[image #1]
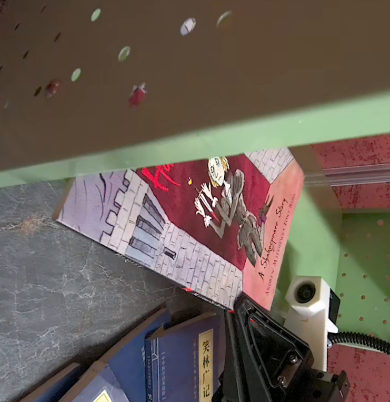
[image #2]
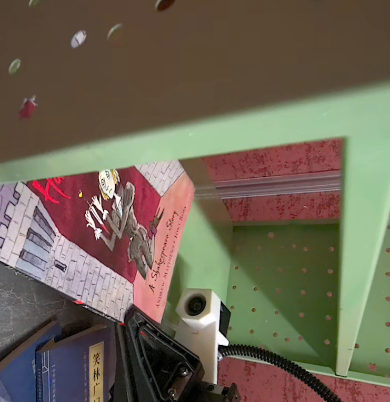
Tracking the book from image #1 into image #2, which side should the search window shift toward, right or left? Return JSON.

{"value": "left"}

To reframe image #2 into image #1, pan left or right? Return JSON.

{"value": "left"}

